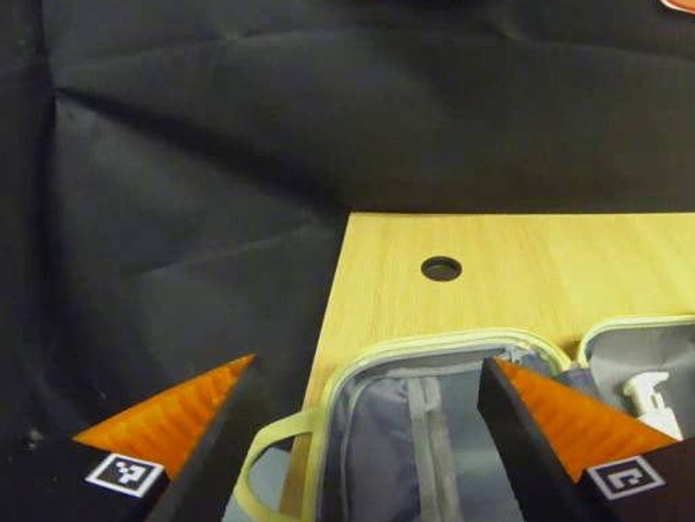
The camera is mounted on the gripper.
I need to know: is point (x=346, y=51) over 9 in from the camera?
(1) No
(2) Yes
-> 2
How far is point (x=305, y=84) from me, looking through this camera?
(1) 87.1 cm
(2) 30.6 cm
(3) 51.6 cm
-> 3
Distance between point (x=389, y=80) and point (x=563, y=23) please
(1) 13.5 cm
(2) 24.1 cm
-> 2
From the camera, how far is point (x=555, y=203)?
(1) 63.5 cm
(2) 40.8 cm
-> 1
